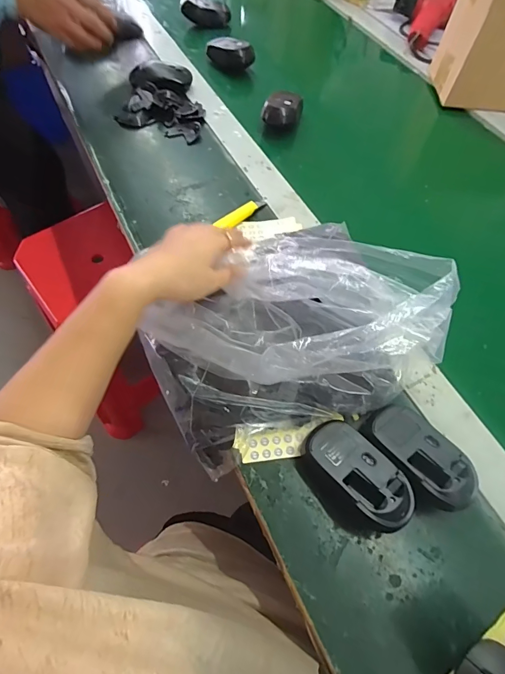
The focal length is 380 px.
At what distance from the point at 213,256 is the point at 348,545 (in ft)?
0.929

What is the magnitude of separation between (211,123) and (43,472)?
57.9 cm

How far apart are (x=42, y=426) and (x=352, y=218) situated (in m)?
1.262

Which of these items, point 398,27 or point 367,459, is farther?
point 398,27

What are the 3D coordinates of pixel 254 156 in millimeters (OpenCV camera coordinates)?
(2, -280, 586)

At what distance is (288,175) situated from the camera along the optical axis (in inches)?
52.00

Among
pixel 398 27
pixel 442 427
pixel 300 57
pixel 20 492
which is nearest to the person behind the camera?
pixel 20 492

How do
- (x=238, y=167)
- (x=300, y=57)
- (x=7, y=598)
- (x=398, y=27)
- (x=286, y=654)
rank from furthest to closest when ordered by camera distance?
(x=300, y=57) > (x=398, y=27) > (x=238, y=167) > (x=286, y=654) > (x=7, y=598)

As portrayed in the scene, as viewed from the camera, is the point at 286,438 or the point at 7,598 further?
the point at 286,438

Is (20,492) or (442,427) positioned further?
(442,427)

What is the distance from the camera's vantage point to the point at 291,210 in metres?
0.528

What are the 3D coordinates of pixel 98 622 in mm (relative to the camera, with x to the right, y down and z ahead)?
(-78, 144, 186)

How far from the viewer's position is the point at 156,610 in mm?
209

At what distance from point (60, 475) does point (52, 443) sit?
38 millimetres

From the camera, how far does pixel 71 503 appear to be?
262mm

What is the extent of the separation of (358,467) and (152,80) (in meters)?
0.692

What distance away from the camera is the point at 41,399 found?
0.291 meters

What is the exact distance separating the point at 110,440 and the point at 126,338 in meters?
0.873

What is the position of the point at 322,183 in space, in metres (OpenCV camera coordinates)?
(0.243, -0.538, 1.326)

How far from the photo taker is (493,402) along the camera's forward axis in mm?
1235

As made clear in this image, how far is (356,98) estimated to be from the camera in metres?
1.063

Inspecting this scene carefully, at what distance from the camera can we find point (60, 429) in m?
0.300

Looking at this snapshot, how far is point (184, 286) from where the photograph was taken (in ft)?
1.113
